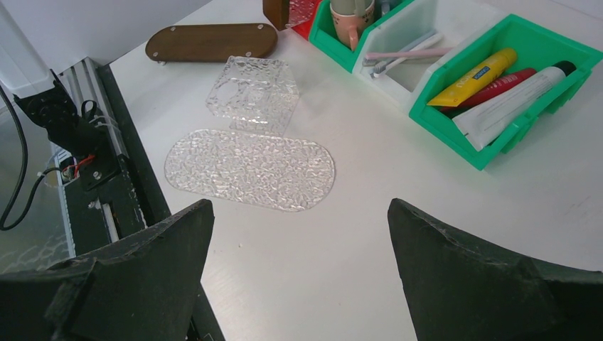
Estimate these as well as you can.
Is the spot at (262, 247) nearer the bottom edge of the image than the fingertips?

yes

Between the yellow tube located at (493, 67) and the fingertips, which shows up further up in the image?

the yellow tube located at (493, 67)

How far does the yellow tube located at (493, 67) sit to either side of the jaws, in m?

right: 0.254 m

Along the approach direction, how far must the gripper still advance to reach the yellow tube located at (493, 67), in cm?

27.9 cm

